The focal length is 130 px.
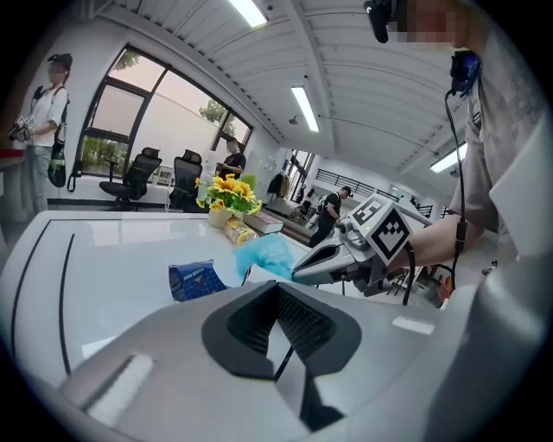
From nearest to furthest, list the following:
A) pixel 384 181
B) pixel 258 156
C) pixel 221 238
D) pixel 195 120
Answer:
pixel 221 238, pixel 195 120, pixel 258 156, pixel 384 181

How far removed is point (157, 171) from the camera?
2.012 metres

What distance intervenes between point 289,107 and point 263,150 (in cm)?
170.1

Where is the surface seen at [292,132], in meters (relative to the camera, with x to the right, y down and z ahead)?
(0.549, -2.622, 3.595)

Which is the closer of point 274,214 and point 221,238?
point 221,238

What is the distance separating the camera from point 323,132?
2.908 m

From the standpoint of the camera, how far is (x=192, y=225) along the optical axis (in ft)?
1.186

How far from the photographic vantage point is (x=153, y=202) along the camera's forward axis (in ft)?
6.142

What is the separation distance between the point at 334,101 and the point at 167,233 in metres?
2.865

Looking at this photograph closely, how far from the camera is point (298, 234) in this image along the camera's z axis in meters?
3.627

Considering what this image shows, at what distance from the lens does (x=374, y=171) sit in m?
3.076

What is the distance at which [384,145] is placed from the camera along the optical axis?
2.172 metres

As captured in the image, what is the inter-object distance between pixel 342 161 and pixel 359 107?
197.4 cm

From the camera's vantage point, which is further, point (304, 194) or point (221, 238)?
point (304, 194)

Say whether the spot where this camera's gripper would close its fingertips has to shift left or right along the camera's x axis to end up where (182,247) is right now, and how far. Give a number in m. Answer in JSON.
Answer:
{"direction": "left", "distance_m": 0.216}

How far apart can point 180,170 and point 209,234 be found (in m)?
1.778

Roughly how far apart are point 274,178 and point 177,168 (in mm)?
3743

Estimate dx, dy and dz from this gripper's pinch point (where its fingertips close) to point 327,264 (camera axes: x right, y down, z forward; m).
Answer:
(0.068, 0.014, 0.062)

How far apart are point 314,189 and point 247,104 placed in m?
3.871

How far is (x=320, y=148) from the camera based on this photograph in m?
3.700

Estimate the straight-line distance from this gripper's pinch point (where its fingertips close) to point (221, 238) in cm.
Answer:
30.5

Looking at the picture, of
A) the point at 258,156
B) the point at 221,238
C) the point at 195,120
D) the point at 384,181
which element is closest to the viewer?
the point at 221,238

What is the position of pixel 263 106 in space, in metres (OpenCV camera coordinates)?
(-0.263, -2.740, 2.648)

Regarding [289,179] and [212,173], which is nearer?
[212,173]

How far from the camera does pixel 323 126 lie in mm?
2586

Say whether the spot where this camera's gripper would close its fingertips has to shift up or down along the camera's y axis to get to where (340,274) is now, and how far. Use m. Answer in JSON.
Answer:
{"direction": "down", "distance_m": 0.028}

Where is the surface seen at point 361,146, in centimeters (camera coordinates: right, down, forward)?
(219.9, -180.3, 270.9)
